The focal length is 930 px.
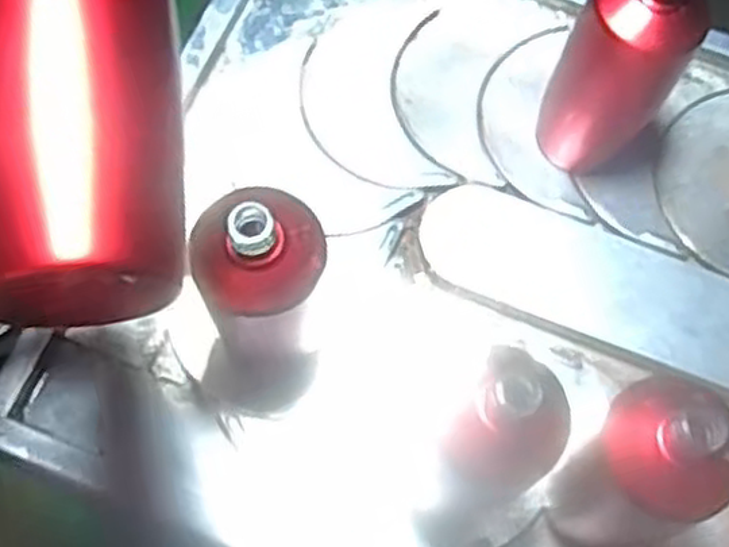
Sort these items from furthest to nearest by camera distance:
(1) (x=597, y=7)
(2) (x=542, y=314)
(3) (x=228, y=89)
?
(3) (x=228, y=89), (2) (x=542, y=314), (1) (x=597, y=7)

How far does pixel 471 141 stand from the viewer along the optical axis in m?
0.76

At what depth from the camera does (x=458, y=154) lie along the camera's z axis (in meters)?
0.75

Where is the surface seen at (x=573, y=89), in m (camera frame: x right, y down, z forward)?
(0.154, -0.136, 0.686)

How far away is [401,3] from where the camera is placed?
0.80 m

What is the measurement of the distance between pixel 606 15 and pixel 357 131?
0.733ft

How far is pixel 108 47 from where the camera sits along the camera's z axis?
0.38m

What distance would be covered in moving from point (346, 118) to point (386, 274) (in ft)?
0.45

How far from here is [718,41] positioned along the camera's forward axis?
2.567 feet

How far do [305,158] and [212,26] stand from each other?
139 mm

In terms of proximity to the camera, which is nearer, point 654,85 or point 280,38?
point 654,85

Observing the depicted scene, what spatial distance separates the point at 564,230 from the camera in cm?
70.8

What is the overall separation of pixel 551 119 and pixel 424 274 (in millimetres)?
158

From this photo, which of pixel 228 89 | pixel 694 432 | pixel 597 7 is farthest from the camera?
pixel 228 89

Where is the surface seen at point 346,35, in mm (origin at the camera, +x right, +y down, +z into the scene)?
(-15, -201, 786)

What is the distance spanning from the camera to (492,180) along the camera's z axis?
2.447ft

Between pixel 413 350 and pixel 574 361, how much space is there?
12.1 cm

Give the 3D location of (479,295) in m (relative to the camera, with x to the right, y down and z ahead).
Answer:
(0.088, 0.017, 0.711)

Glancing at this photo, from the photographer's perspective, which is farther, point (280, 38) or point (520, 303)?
point (280, 38)

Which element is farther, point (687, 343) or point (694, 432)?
point (687, 343)

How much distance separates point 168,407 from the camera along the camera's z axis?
68.3 cm

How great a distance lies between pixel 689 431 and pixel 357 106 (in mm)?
399

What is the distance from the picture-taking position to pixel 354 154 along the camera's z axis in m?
0.74
